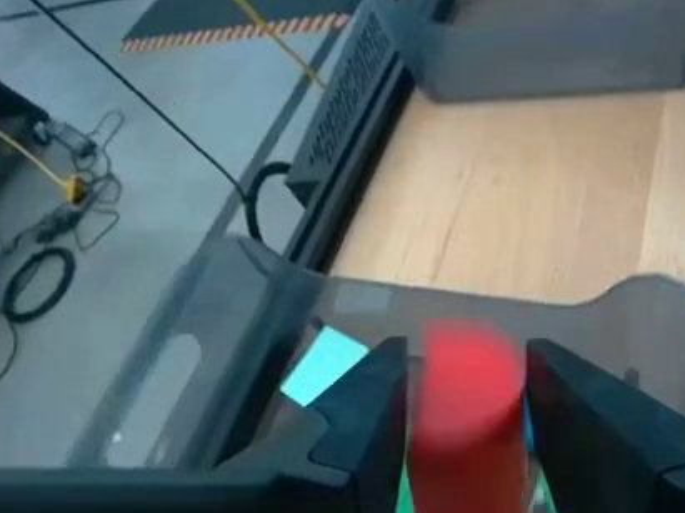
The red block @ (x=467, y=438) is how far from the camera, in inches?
3.4 inches
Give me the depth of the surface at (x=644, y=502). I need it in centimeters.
5.6 centimeters
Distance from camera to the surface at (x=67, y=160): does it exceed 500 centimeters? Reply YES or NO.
NO
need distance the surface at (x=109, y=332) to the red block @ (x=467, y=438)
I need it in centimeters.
177.0 centimeters
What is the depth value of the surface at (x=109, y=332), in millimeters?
1698 millimeters
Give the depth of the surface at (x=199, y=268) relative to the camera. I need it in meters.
0.230 meters
